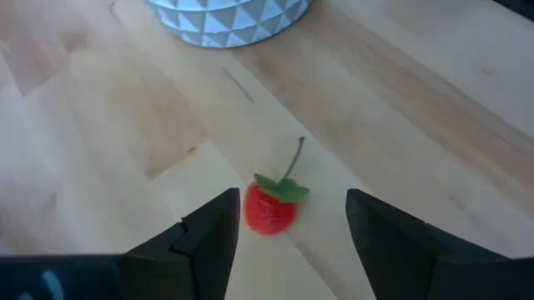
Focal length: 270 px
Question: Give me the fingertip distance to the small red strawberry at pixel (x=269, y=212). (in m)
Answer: 0.024 m

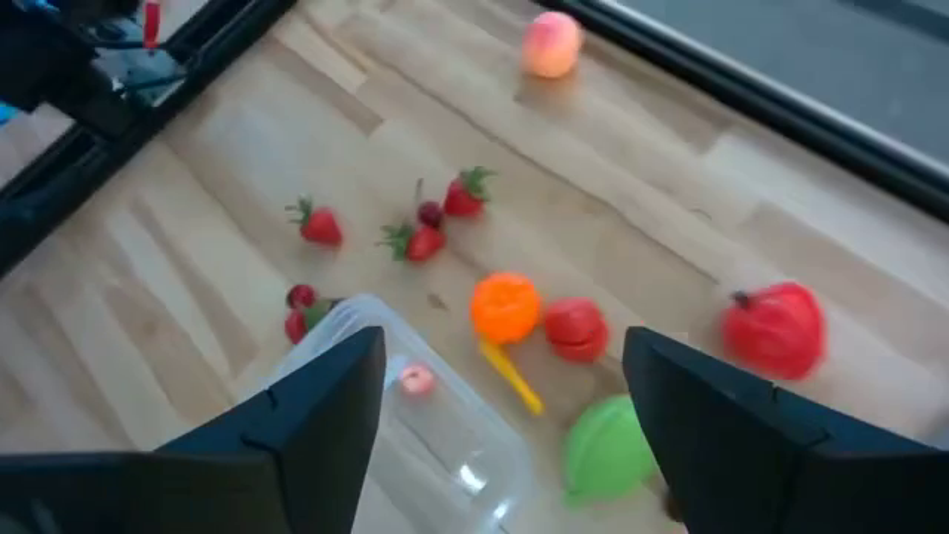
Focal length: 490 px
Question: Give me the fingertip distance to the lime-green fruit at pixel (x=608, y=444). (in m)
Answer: 0.215 m

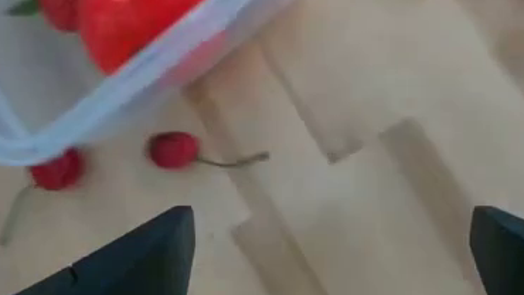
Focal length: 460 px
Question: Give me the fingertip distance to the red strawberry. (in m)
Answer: 0.130 m

